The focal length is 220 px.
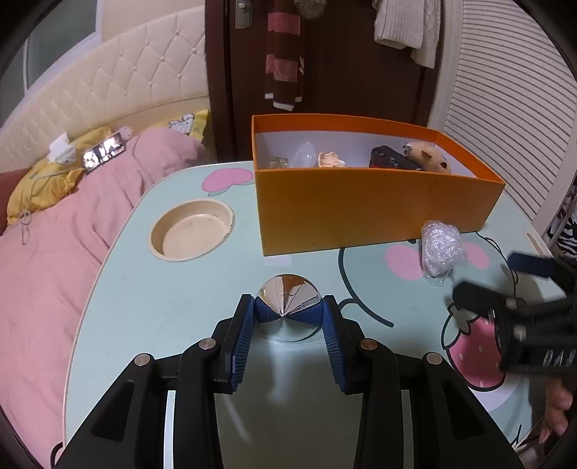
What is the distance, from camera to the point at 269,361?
104mm

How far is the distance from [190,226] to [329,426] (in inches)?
7.58

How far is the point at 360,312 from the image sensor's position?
0.124 meters

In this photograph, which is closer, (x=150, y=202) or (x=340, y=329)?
(x=340, y=329)

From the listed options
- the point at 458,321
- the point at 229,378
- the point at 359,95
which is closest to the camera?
the point at 229,378

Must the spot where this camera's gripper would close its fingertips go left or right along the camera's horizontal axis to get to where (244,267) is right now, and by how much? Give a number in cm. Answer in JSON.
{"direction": "left", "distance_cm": 2.9}

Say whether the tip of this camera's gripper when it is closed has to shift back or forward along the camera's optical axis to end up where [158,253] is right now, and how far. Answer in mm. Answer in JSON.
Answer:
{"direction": "forward", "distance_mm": 23}

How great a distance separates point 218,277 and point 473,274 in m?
0.207

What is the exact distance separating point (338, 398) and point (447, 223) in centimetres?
16.4

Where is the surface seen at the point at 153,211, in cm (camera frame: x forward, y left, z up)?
(19.3, 13.6, 3.3)

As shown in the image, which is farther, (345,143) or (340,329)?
(345,143)

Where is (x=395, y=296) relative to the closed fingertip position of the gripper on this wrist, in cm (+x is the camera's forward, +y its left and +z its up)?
(0.0, -7.1, 0.0)

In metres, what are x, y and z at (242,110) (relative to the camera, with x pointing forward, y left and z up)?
(0.622, 0.149, 0.436)

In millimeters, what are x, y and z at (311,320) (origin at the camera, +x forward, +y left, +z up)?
(106, -12, -38)

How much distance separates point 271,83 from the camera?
51.7 cm

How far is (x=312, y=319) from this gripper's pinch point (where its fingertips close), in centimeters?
2.8

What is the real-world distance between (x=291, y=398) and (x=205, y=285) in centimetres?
8.8

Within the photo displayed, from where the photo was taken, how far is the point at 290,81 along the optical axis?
1.635 feet

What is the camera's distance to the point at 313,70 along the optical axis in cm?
52.4

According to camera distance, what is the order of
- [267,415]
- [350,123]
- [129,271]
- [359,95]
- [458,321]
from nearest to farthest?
1. [267,415]
2. [458,321]
3. [129,271]
4. [350,123]
5. [359,95]

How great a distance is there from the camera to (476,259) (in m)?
0.151

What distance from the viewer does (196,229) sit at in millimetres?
190

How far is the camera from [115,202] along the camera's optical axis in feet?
1.054

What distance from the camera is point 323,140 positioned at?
0.699ft

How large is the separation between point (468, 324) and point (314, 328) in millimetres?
115

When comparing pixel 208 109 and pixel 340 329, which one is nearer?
pixel 340 329
